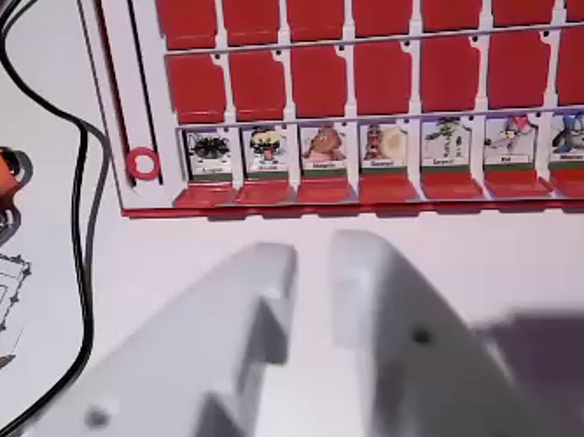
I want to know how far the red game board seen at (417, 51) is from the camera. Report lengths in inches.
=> Looks like 11.5 in.
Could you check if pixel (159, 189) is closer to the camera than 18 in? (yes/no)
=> yes
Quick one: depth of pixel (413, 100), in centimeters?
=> Maybe 30.3 cm.
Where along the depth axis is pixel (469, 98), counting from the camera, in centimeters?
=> Its depth is about 30.1 cm.
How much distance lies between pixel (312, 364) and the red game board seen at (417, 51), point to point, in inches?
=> That's roughly 6.5 in.
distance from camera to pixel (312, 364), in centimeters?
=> I'd estimate 31.3 cm.
